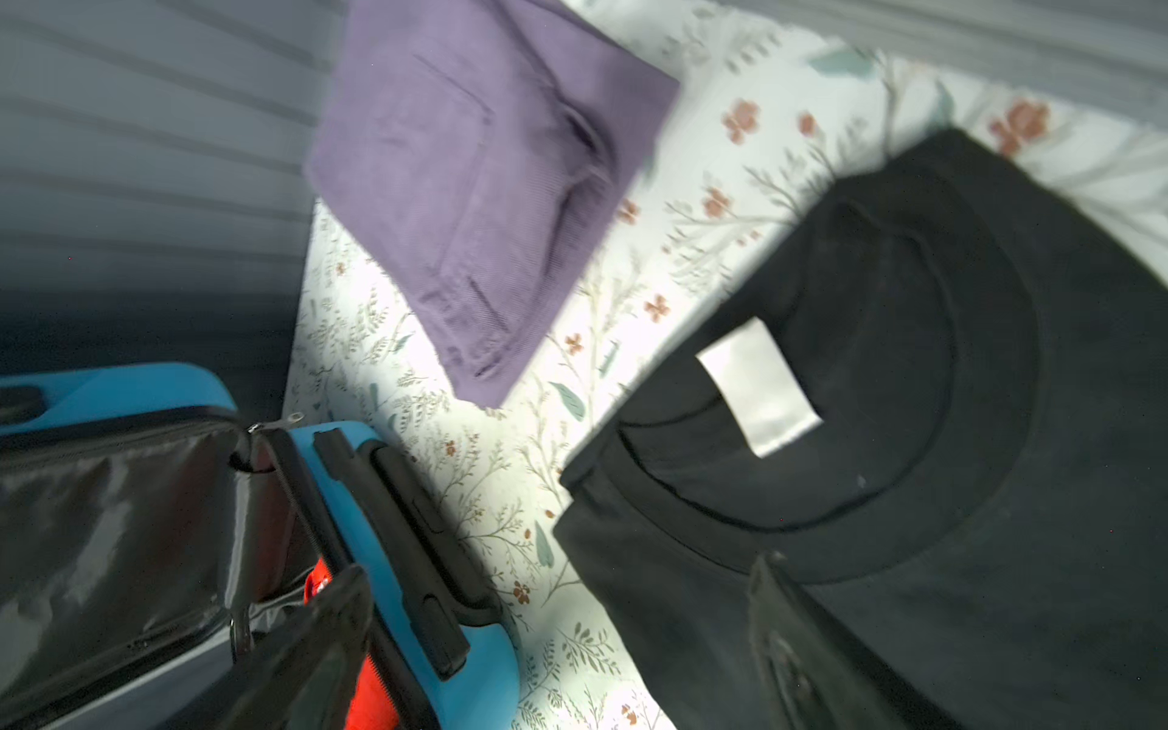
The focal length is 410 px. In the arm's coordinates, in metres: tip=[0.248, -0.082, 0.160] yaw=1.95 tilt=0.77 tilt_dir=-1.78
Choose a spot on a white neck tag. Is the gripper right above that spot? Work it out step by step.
White neck tag: pixel (744, 361)
Where the gripper would land: (722, 456)
Gap right in the picture ≈ 0.010 m
Gap up in the picture ≈ 0.042 m
Picture right, in the arm's axes = (cos(yaw), sin(yaw)) = (cos(1.95), sin(1.95)) = (-0.370, 0.929)
Picture up, in the arm's axes = (-sin(yaw), cos(yaw)) = (-0.929, -0.370)
Move = gap right × picture right + gap up × picture up = 0.010 × (-0.370, 0.929) + 0.042 × (-0.929, -0.370) = (-0.043, -0.006) m
Target = tip + move = (0.248, -0.082) + (-0.043, -0.006) = (0.205, -0.088) m
Length of the move = √((-0.043)² + (-0.006)²) = 0.043 m
Lined up (within 0.02 m)? 0.043 ≥ 0.02, so no
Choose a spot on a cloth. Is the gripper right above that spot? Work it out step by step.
Cloth: pixel (967, 503)
Where the gripper would land: (722, 456)
Gap right in the picture ≈ 0.082 m
Gap up in the picture ≈ 0.000 m
Picture right, in the arm's axes = (cos(yaw), sin(yaw)) = (cos(1.95), sin(1.95)) = (-0.370, 0.929)
Picture up, in the arm's axes = (-sin(yaw), cos(yaw)) = (-0.929, -0.370)
Move = gap right × picture right + gap up × picture up = 0.082 × (-0.370, 0.929) + 0.000 × (-0.929, -0.370) = (-0.030, 0.076) m
Target = tip + move = (0.248, -0.082) + (-0.030, 0.076) = (0.218, -0.006) m
Length of the move = √((-0.030)² + 0.076²) = 0.082 m
Lined up (within 0.02 m)? 0.082 ≥ 0.02, so no
